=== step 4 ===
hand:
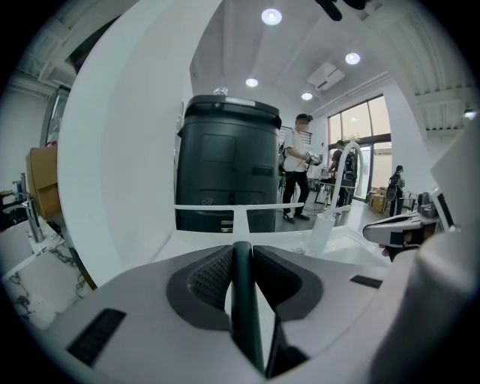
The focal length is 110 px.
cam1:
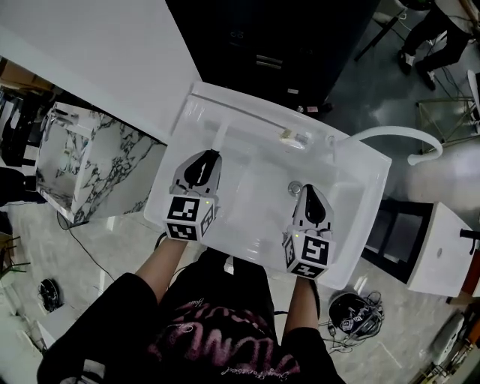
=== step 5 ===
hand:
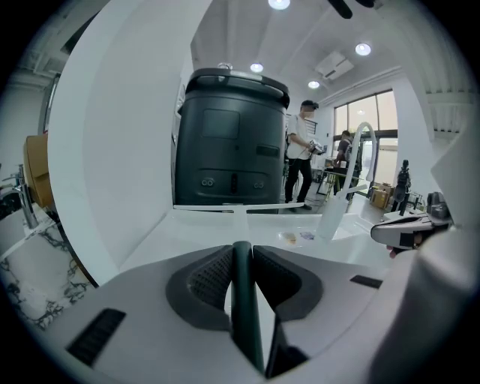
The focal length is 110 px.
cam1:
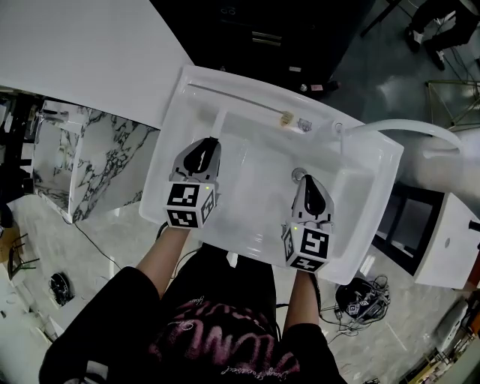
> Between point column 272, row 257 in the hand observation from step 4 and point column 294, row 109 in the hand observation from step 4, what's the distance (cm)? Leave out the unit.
682.3
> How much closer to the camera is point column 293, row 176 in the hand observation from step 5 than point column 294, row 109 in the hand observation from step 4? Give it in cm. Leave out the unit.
307.4
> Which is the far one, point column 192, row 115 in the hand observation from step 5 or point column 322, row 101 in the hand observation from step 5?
point column 322, row 101 in the hand observation from step 5
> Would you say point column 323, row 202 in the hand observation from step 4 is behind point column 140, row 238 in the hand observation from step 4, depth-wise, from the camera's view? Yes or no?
Yes
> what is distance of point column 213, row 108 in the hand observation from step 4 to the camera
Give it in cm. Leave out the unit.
43.0
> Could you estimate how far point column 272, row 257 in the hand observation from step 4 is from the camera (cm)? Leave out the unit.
8.0
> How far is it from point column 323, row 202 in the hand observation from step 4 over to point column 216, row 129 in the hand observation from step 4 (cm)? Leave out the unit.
336.9
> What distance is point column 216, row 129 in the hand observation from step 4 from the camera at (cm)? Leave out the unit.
46.7
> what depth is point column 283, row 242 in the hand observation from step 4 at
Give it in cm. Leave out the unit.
33.0
